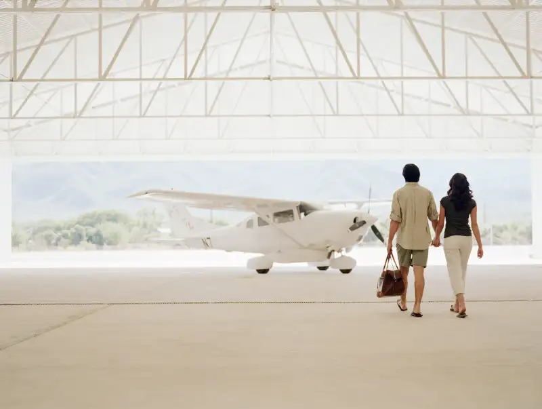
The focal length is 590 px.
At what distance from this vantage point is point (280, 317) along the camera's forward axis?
19.6 feet

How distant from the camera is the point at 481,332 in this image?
15.8ft

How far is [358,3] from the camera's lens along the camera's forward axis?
1105 cm

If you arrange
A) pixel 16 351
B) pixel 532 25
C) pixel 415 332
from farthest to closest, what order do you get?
pixel 532 25 → pixel 415 332 → pixel 16 351

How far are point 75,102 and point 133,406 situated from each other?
16.1m

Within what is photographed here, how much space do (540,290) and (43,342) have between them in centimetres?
735

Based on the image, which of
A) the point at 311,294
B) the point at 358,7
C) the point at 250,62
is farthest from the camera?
the point at 250,62

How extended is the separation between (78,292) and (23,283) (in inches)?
123

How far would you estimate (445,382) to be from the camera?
9.94 ft

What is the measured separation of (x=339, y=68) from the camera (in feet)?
80.0

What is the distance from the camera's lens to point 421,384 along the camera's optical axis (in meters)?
3.01

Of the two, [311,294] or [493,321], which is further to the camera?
[311,294]

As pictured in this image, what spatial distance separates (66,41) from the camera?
17.4 metres

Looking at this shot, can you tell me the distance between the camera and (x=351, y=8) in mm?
10992

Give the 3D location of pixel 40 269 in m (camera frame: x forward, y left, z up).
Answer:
(18.67, 7.33, -2.07)

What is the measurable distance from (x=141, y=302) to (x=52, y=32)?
452 inches

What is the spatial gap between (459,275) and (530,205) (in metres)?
72.2

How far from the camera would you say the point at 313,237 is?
50.5 feet

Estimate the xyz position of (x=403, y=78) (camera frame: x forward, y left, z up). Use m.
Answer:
(14.72, -3.32, 3.15)

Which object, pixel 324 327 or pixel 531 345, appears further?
pixel 324 327

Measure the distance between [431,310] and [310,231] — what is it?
29.7 ft

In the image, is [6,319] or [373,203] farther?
[373,203]

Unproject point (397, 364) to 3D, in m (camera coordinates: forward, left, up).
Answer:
(3.52, -0.76, -0.96)
